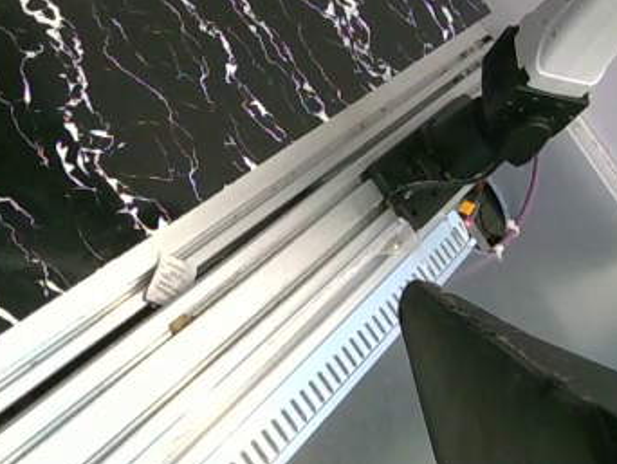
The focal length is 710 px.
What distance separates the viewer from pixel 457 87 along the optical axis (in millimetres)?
774

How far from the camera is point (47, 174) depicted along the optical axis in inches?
16.89

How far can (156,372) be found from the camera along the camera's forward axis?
0.429 m

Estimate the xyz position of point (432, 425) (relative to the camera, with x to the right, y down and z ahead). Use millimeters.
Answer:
(23, 37, 140)

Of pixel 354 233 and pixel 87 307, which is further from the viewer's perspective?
pixel 354 233

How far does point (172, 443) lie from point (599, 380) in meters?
0.357

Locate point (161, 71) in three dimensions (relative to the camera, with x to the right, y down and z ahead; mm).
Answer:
(-111, -121, 519)

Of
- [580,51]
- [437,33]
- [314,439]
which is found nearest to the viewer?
[314,439]

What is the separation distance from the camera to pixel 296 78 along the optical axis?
0.614m

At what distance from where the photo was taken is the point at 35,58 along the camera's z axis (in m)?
0.453

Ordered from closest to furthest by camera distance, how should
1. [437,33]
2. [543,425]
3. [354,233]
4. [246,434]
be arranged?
[543,425] → [246,434] → [354,233] → [437,33]

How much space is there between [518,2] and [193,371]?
66.1cm

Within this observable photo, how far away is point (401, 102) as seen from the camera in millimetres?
700

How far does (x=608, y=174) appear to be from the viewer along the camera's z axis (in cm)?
90.4

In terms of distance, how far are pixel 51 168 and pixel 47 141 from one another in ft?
0.063

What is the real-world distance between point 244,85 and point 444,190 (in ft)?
0.704

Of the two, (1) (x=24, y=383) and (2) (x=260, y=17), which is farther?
(2) (x=260, y=17)

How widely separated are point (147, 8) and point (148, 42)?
0.033 m

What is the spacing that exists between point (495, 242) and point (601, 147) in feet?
1.016

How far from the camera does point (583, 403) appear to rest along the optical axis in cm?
9.1

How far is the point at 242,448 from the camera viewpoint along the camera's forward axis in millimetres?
449

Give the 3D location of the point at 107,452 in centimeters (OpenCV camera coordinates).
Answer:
(-11.4, 12.6, 39.2)

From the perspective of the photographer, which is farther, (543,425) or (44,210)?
(44,210)
